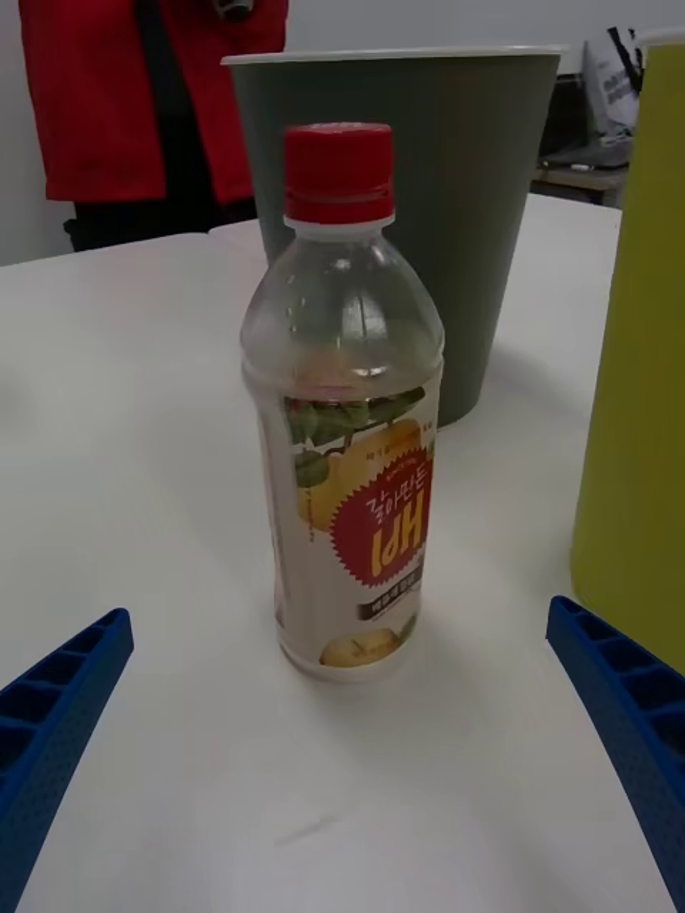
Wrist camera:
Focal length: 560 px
**Question:** Before the grasp: does the red cap fit within a 5 cm grip aperture? Answer yes or no.
**Answer:** Yes.

**Question:** please estimate depth for the red cap
Tell me briefly.
**Answer:** Approximately 14.6 cm.

